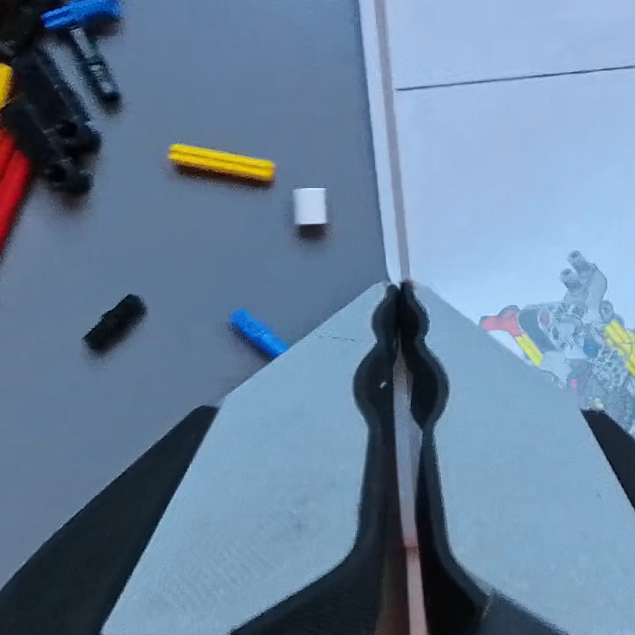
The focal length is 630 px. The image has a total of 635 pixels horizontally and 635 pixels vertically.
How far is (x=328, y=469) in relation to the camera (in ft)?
0.278

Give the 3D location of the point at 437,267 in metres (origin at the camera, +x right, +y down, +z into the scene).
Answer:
(0.030, -0.011, 0.148)

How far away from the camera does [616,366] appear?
14.0 cm

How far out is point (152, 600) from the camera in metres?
0.069

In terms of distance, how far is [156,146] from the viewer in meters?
0.157

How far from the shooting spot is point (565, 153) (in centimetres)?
14.2

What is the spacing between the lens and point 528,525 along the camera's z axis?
0.073 m

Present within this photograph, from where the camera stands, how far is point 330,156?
0.152 meters

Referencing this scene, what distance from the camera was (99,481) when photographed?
168mm

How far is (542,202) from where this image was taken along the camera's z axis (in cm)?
14.3

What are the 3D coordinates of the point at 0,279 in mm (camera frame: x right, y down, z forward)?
(-74, -8, 165)
